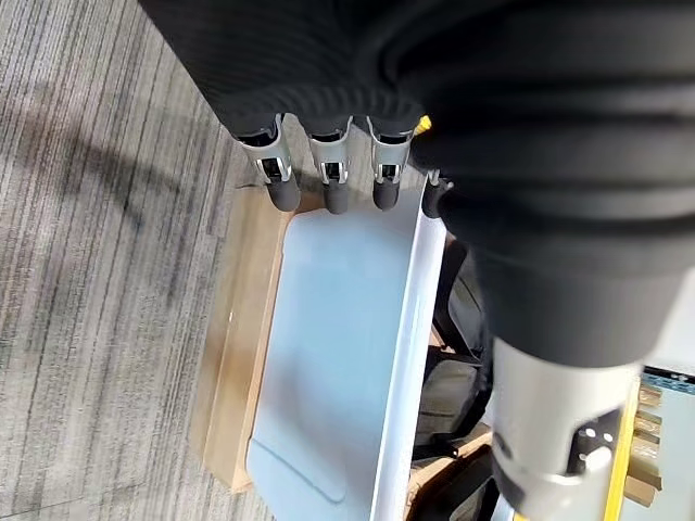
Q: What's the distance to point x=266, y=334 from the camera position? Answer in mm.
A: Close to 500 mm.
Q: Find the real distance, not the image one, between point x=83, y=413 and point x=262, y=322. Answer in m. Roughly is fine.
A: Roughly 0.31 m in a straight line.
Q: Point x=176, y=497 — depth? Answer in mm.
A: Around 596 mm.
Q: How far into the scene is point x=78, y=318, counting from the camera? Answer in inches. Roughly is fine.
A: The depth is 20 in.
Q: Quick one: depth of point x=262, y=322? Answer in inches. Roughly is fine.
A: Close to 20 in.
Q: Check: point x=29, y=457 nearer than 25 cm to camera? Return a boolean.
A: False
